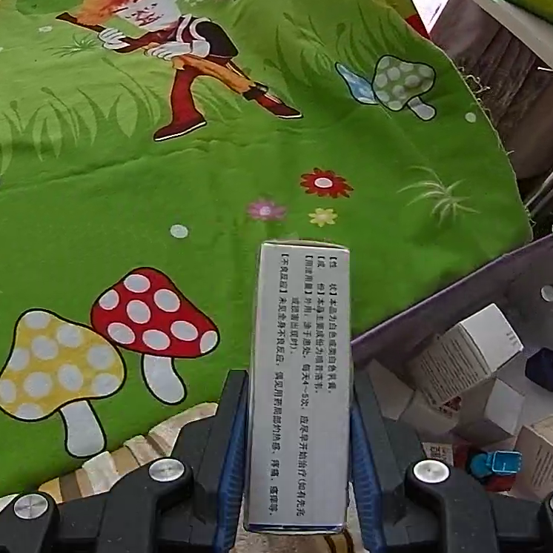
Given that the cartoon cloth at pixel (x=6, y=167) won't move, must the slim medicine carton at pixel (x=299, y=389) go left or right to reach it? -> Left
Relative to the slim medicine carton at pixel (x=299, y=389), is the cartoon cloth at pixel (x=6, y=167) up or down in the image? -> Up
If the gripper picked up the slim medicine carton at pixel (x=299, y=389), would it bring it closer to the camera or farther from the camera to place it at the cartoon cloth at pixel (x=6, y=167)? -> Farther
Is the slim medicine carton at pixel (x=299, y=389) too wide for the jaws at an opening of 1 centimeter? -> Yes
